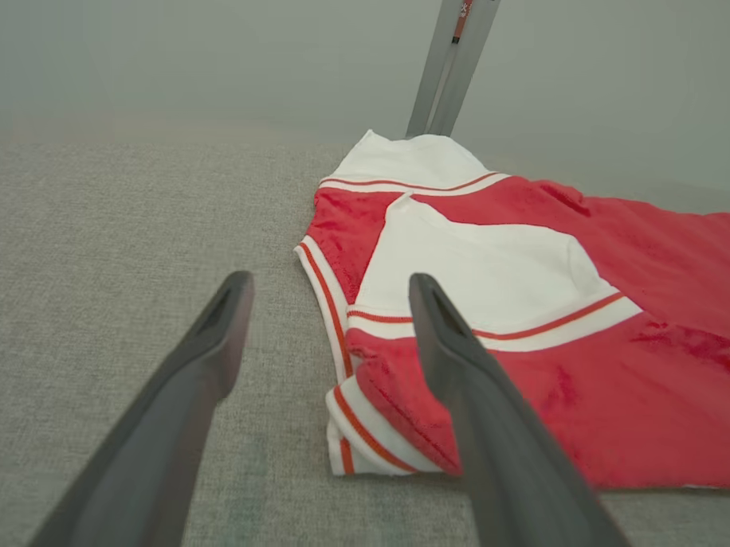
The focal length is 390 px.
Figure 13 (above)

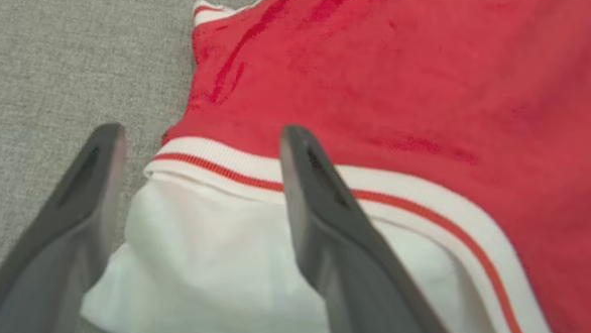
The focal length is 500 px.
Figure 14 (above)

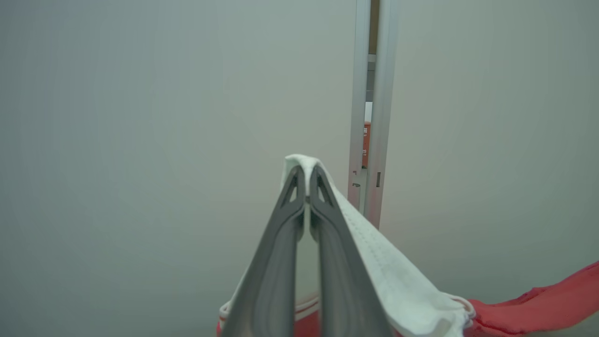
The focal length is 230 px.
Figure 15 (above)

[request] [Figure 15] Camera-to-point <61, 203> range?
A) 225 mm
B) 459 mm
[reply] B) 459 mm
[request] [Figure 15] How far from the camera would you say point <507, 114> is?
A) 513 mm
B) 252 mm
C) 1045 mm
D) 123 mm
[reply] A) 513 mm
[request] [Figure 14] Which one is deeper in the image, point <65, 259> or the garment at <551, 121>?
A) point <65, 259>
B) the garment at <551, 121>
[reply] B) the garment at <551, 121>
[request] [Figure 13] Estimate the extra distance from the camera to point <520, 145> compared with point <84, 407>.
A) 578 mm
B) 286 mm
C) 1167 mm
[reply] A) 578 mm
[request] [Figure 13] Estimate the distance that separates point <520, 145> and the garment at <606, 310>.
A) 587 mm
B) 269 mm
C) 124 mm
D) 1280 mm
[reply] A) 587 mm
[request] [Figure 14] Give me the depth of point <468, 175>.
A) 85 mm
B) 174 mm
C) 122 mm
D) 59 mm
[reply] B) 174 mm
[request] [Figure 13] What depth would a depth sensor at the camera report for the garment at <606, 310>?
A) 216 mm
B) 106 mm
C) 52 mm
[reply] A) 216 mm
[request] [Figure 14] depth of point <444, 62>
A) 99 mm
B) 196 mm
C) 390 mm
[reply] B) 196 mm
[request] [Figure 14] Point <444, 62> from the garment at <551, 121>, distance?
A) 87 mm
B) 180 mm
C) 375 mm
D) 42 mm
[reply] D) 42 mm
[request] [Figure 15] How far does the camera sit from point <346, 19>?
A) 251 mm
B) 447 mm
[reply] B) 447 mm
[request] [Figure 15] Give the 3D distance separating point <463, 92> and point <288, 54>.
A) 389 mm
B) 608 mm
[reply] A) 389 mm
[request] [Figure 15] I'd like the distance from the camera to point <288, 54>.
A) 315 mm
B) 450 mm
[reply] B) 450 mm
